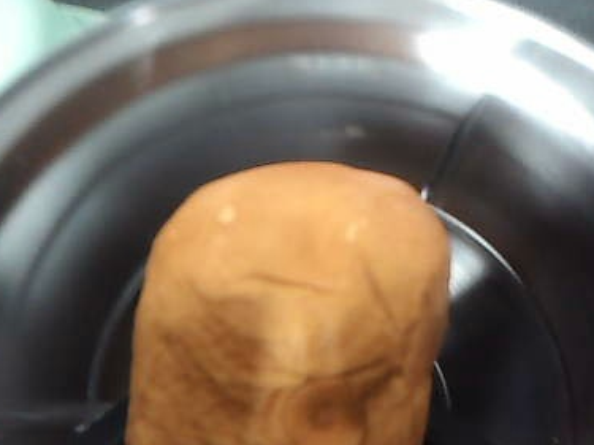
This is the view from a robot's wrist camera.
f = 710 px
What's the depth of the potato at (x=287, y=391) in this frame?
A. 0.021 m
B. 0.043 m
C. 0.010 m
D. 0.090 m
D
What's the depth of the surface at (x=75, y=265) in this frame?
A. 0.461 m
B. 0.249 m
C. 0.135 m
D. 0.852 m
C
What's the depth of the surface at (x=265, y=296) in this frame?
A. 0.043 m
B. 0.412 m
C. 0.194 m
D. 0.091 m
D
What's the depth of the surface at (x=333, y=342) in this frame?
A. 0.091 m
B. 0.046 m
A
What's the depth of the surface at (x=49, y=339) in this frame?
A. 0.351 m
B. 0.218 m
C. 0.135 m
C
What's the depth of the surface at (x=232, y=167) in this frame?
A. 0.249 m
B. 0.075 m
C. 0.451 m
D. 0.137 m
D
